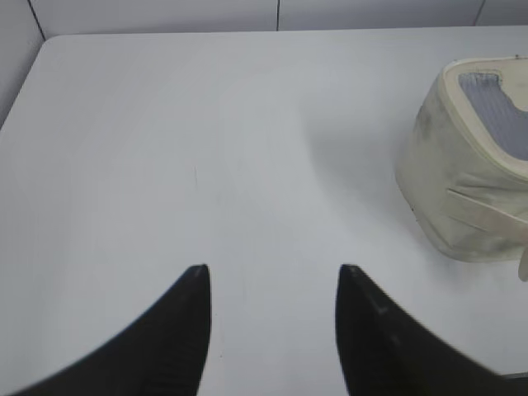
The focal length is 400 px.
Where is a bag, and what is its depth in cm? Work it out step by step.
Position in the image: (463, 164)
Edge pixels: (462, 61), (462, 260)
Span in the image = 260 - 61 = 199 px
Actual span ≈ 19.2 cm
Depth = focal length × actual span / span in the image = 400 × 19.2 / 199 = 38.6 cm
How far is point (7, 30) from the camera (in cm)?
57.8
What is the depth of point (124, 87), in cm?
58.6
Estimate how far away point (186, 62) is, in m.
0.631
